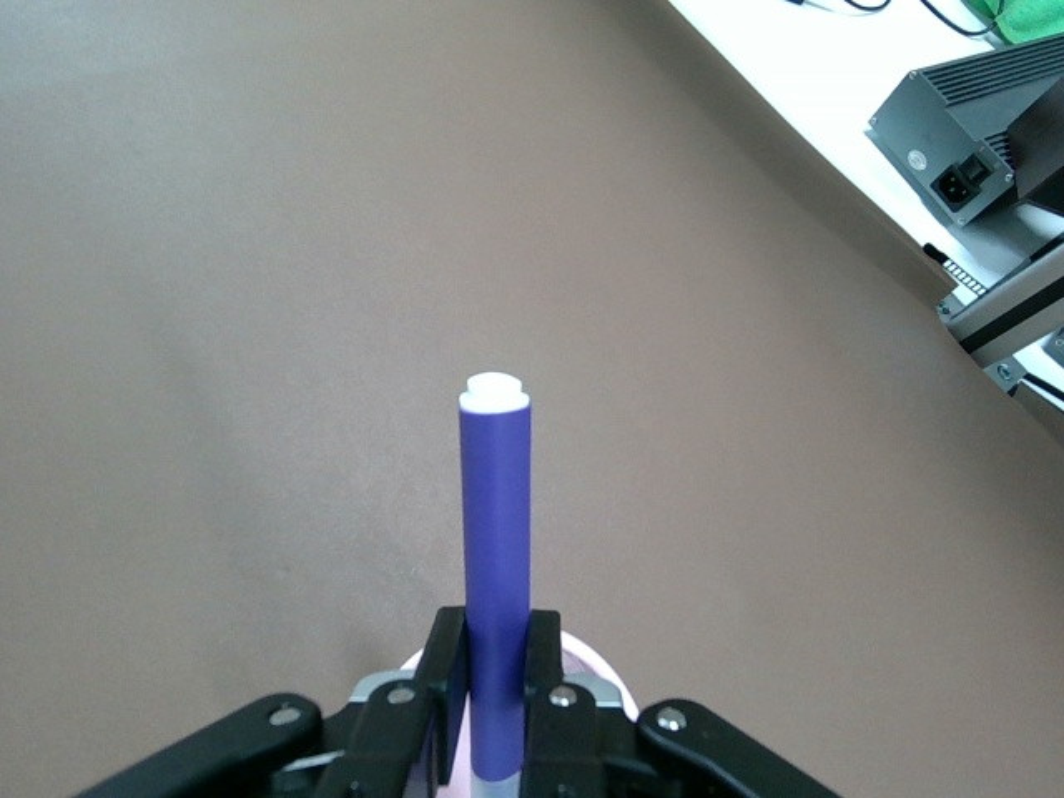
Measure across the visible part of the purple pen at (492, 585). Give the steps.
True span: about 1.4 cm
Endpoints: (466, 585), (529, 585)
Span in pixels = 529 - 466 = 63 px
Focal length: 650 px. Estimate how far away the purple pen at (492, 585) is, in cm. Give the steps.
Depth = focal length * true span / span in pixels = 650 * 1.4 / 63 = 14.4 cm
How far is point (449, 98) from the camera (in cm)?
43.0
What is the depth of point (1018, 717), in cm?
32.6
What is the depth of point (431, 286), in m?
0.364
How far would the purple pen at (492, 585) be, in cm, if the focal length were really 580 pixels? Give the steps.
Depth = focal length * true span / span in pixels = 580 * 1.4 / 63 = 12.9 cm
